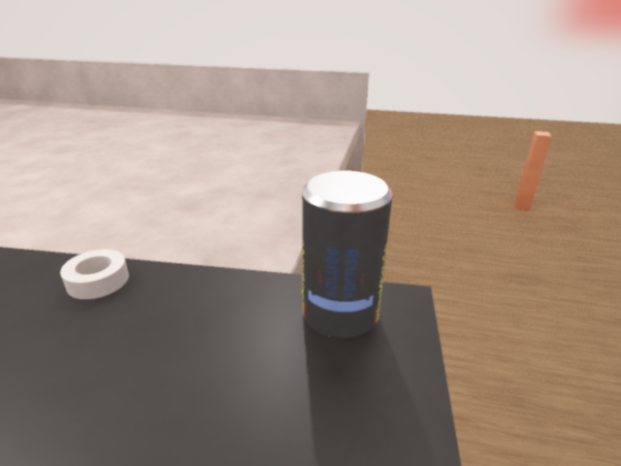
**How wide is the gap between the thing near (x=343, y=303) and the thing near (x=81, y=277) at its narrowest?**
18 centimeters

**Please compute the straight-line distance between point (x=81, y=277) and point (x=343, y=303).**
24 centimeters

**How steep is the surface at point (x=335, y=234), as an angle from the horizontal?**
90 deg

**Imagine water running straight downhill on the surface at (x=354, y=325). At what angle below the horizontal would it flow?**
90 deg

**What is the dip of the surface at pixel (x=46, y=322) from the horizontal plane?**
0 deg

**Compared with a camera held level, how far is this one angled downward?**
30 deg

